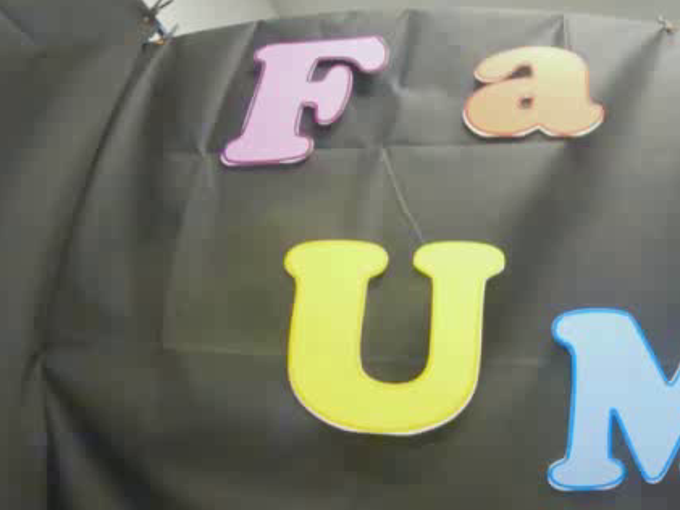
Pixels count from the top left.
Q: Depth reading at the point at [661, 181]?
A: 29.3 in
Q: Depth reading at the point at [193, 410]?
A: 32.2 in
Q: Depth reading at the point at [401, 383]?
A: 29.5 in
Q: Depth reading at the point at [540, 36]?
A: 38.3 in
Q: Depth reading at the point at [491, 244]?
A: 30.9 in
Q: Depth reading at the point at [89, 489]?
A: 31.9 in
